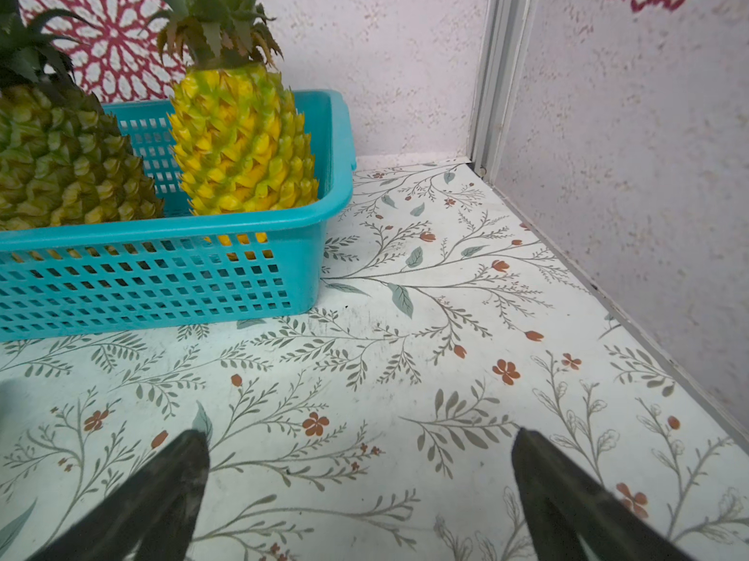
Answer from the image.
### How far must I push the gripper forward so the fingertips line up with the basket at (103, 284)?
Estimated 0.119 m.

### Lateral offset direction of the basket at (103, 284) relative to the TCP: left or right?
left

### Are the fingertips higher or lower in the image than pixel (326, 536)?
The fingertips are higher in the image.

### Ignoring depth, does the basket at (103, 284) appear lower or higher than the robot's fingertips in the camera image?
In the camera image, the basket at (103, 284) appears higher than the robot's fingertips.

